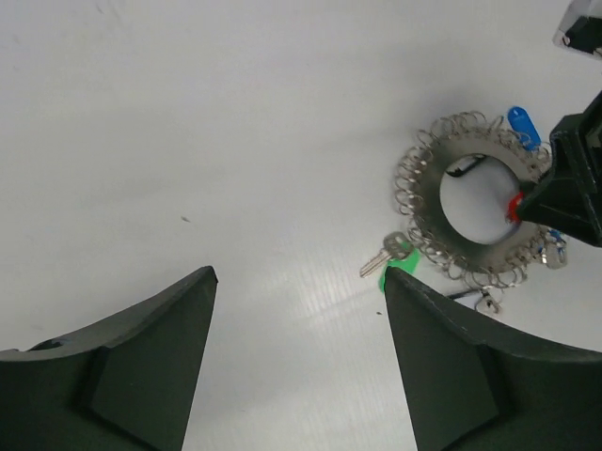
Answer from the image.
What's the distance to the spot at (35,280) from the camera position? Looks like 10.6in.
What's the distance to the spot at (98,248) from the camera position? Looks like 11.0in.
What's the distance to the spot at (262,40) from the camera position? Looks like 13.2in.
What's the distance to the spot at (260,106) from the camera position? Looks like 12.7in.
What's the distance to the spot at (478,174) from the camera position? Looks like 13.6in.
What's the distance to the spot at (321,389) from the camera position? Looks like 11.3in.
